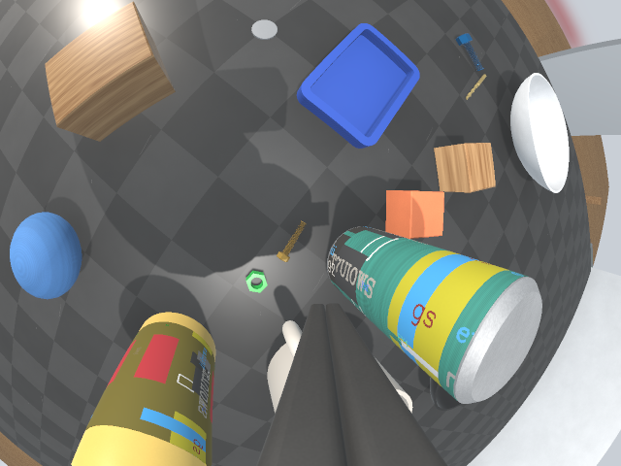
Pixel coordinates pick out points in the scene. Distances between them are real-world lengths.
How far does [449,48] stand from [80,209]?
0.360 m

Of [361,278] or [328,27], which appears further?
[328,27]

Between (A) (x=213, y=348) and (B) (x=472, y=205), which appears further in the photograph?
(B) (x=472, y=205)

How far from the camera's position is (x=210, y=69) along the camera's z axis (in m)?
0.139

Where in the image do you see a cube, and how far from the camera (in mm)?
(465, 167), 166 mm

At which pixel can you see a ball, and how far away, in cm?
(46, 255), 8.7 cm

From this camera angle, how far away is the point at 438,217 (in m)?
0.167

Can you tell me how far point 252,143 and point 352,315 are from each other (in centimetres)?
15.1

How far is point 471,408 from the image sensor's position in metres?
0.310

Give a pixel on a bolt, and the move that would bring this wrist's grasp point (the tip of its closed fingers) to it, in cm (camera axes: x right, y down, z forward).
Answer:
(291,244), offset (-1.9, -2.7, 6.2)

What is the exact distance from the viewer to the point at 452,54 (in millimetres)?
188

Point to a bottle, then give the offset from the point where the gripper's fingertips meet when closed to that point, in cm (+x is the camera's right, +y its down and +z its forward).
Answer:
(156, 400), offset (-7.3, 3.8, -2.8)

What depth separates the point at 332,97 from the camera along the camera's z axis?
0.163m

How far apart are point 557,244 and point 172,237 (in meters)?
0.570

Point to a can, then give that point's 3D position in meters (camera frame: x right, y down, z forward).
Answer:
(441,308), at (0.045, 0.026, 0.077)

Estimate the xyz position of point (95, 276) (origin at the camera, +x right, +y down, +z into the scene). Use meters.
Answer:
(-0.158, 0.032, 0.138)

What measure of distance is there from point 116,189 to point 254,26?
0.494 ft

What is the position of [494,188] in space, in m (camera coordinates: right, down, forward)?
(0.203, -0.049, 0.227)

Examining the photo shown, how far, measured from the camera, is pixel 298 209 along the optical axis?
0.565 ft

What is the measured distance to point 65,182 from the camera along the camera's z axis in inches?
4.75

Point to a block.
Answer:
[414,214]

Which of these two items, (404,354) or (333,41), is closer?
(333,41)

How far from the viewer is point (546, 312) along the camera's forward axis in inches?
13.48
